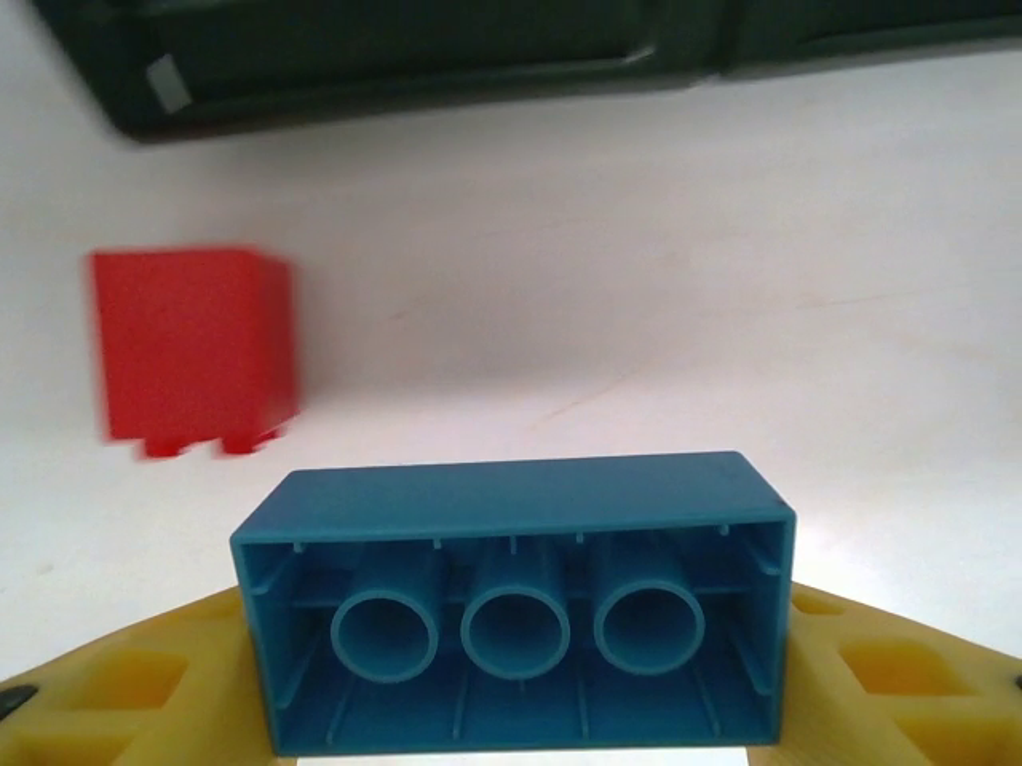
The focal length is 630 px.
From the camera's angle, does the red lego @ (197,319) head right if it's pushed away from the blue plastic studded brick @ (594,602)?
no

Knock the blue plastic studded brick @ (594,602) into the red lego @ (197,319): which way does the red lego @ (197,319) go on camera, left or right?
left

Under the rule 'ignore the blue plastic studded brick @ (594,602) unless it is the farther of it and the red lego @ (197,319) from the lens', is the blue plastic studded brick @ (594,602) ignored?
yes

